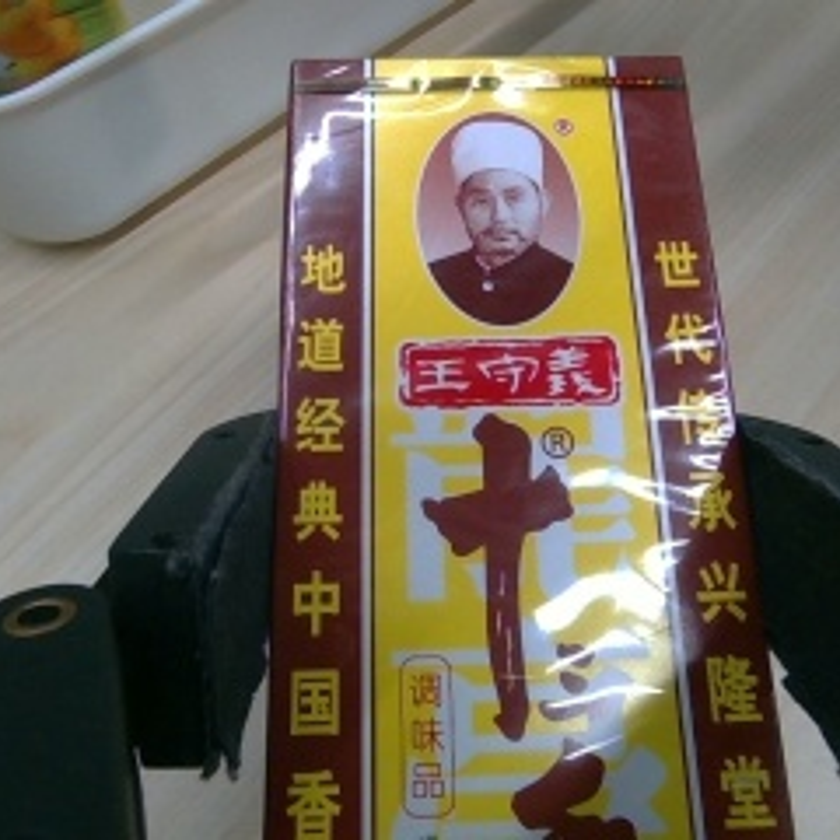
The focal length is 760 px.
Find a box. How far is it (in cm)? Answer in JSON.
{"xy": [519, 666], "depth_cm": 7.7}
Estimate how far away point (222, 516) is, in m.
0.070
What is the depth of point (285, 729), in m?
0.075
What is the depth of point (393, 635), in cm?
7.7
